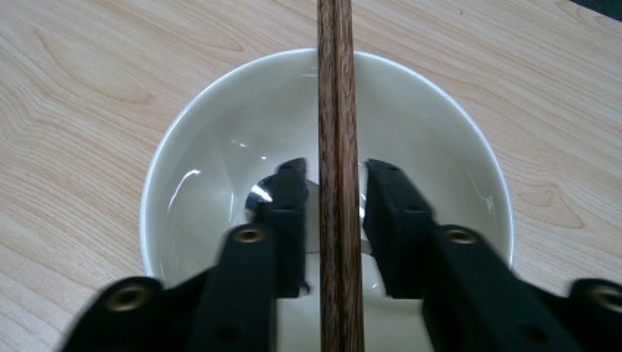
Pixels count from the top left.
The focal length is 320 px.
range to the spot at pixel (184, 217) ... 12 cm
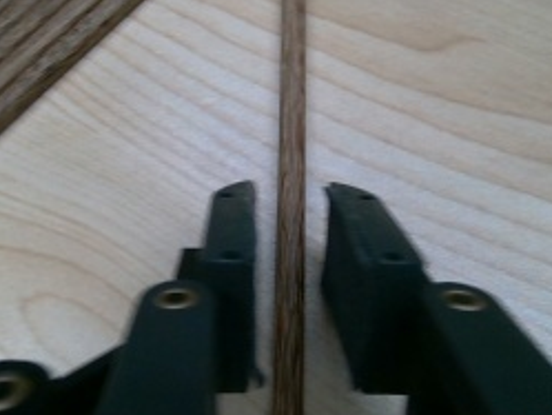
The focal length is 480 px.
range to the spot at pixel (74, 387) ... 6 cm
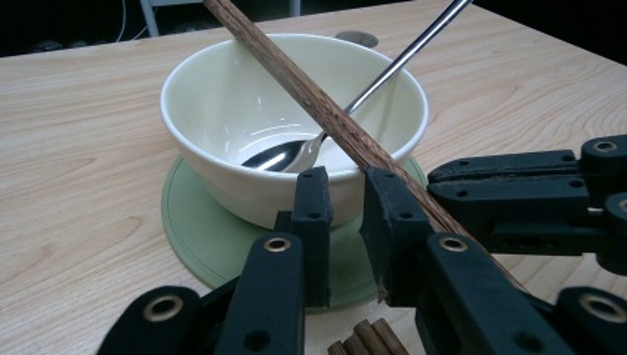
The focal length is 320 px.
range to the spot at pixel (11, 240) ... 16 cm
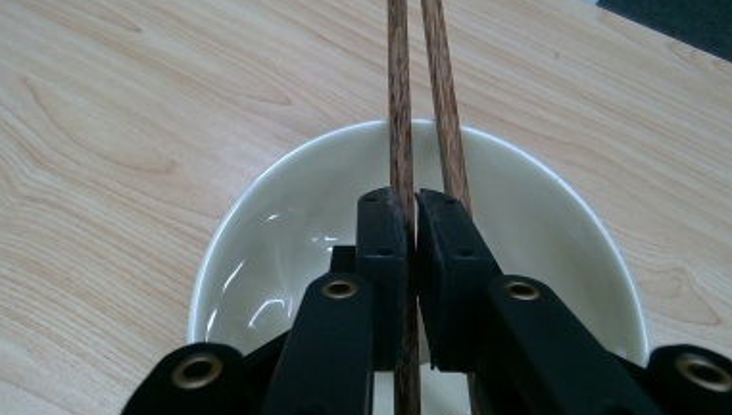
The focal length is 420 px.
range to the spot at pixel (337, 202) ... 15 cm
